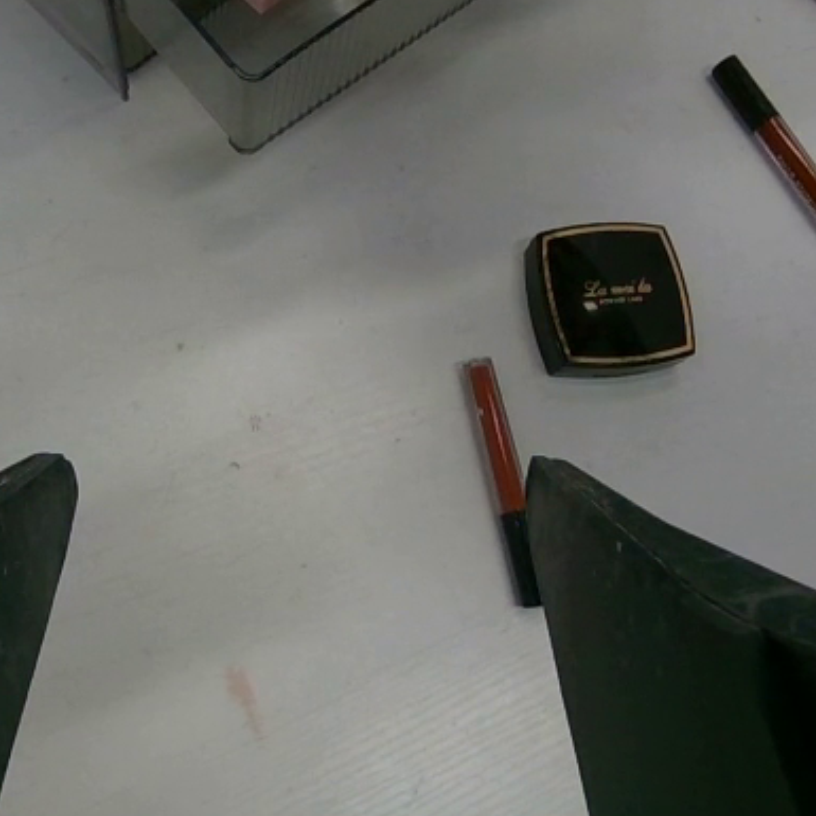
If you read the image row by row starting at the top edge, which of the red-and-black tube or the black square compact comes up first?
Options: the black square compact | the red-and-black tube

the black square compact

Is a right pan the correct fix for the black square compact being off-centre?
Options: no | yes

yes

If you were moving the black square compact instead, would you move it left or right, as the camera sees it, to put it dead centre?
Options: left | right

left

